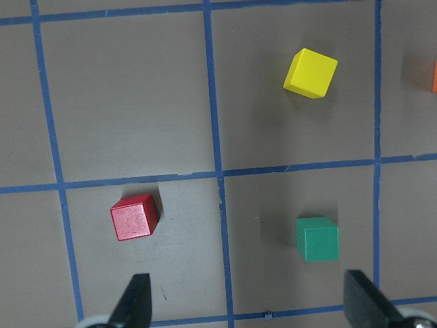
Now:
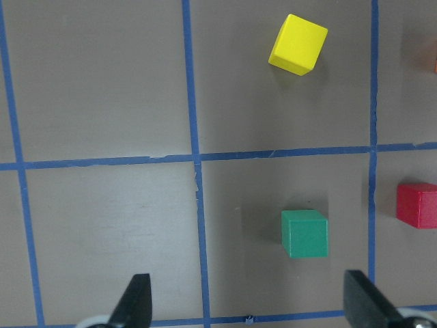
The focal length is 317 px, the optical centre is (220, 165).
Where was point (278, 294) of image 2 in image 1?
[294, 292]
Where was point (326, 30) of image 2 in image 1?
[335, 61]
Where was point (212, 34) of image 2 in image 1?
[232, 63]
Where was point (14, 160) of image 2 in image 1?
[55, 181]
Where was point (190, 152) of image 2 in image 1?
[213, 169]
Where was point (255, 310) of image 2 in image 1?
[274, 307]
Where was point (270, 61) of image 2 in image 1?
[284, 87]
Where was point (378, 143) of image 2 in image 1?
[382, 156]
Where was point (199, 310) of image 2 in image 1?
[223, 308]
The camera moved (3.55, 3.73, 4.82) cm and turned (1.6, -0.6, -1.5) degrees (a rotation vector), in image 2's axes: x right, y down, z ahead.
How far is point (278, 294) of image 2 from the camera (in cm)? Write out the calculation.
Match in image 1: (294, 292)
Lens distortion: small
Corrected for the turn = (294, 292) rotated by (-1.6, 0.6, 1.5) degrees = (295, 305)
Shift in x = 295 - 278 = 17 px
Pixels from centre = 295 - 220 = 75 px
Depth = (focal length * move right - pixels from centre * move ahead) / shift = (317 * 3.55 - 75 * 4.82) / 17 = (1125.35 - 361.5) / 17 = 763.85 / 17 = 44.9 cm
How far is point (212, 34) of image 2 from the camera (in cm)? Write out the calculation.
Match in image 1: (232, 63)
Lens distortion: small
Corrected for the turn = (232, 63) rotated by (-1.6, 0.6, 1.5) degrees = (238, 73)
Shift in y = 73 - 34 = 39 px
Pixels from centre = 73 - 165 = -92 px
Depth = (focal length * move down - pixels from centre * move ahead) / shift = (317 * 3.73 - (-92) * 4.82) / 39 = (1182.41 - (-443.44)) / 39 = 1625.85 / 39 = 41.7 cm
